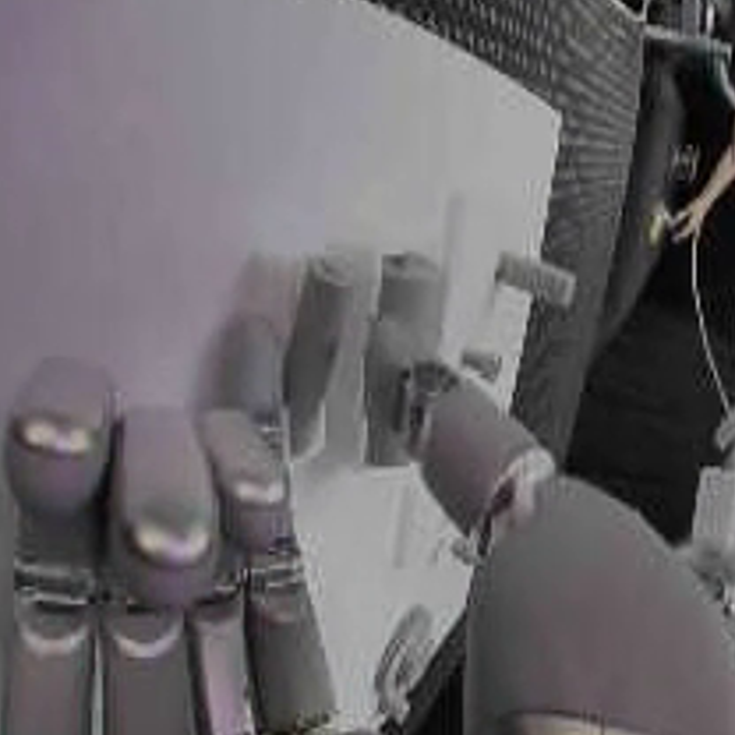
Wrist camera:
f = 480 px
estimated depth of point [613, 8]:
38.2 cm
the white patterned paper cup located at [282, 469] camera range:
not in the image
sensor-to-point [524, 107] distance:
25.7 cm
